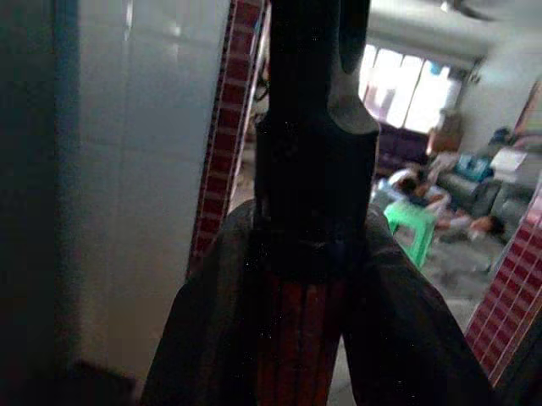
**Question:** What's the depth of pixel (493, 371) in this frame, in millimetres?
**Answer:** I'd say 1028 mm.

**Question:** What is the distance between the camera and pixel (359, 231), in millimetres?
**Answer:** Around 69 mm.

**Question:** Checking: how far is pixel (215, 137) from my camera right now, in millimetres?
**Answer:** Somewhere near 737 mm.

